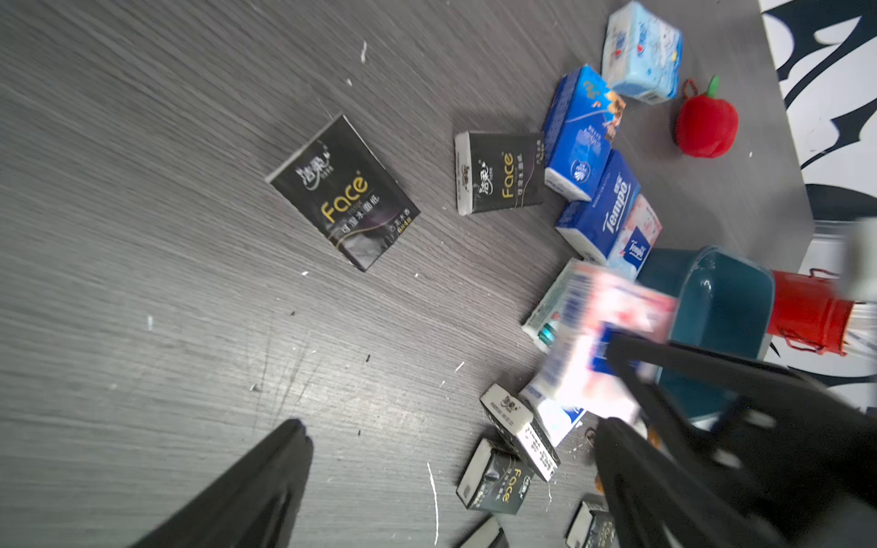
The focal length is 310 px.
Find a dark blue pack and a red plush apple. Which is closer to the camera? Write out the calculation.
Dark blue pack: at (581, 134), depth ≈ 21.6 cm
Red plush apple: at (706, 121), depth ≈ 29.7 cm
Comparison: 21.6 < 29.7
Answer: dark blue pack
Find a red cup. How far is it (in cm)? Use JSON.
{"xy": [807, 318], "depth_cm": 40.0}
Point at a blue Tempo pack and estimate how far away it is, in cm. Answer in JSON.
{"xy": [600, 209], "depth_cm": 24.2}
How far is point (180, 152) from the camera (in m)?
0.138
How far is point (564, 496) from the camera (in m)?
0.337
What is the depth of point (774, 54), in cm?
41.0
